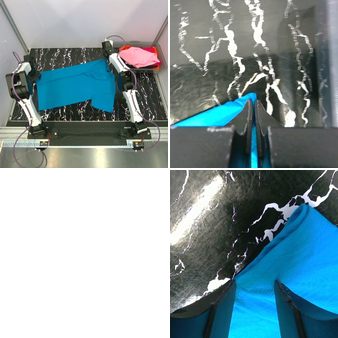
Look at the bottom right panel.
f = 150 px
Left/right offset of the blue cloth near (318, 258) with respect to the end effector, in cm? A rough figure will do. right: 6 cm
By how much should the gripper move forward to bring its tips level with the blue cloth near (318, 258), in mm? 13 mm
